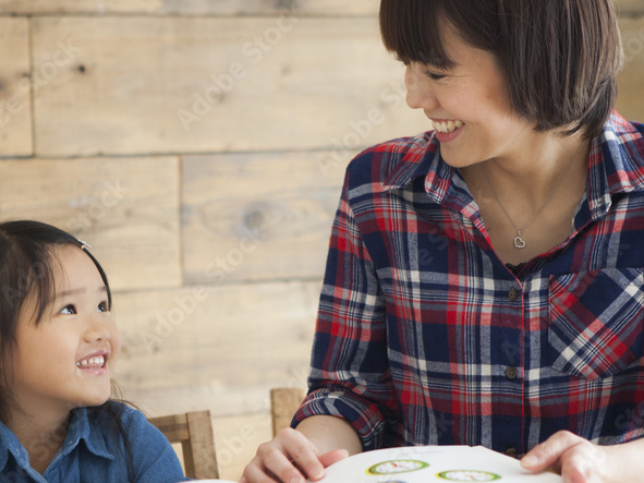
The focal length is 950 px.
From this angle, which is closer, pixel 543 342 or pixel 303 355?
pixel 543 342

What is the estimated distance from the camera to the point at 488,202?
125cm

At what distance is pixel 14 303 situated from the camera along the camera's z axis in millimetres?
1216

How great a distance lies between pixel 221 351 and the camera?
2.20 metres

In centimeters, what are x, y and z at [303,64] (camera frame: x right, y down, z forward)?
(-4, -41, 223)

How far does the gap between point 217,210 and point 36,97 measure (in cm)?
46

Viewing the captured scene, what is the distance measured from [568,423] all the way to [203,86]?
1.30 meters

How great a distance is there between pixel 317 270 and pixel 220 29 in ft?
1.97

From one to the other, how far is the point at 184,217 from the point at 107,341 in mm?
936

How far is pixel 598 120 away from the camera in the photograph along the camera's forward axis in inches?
46.4

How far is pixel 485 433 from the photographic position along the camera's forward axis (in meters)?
1.18

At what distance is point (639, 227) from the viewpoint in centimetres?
110

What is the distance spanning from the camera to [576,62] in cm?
112

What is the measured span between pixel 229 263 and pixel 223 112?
13.6 inches

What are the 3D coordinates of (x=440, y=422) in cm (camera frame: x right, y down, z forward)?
(15, 23, 121)

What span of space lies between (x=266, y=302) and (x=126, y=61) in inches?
24.8

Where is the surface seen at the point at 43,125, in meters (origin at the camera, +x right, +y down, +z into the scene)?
(-0.60, -0.25, 2.05)

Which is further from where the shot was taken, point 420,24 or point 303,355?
point 303,355

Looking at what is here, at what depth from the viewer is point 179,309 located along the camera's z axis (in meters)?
2.16

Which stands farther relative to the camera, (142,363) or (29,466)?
(142,363)

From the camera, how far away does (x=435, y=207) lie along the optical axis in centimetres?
121
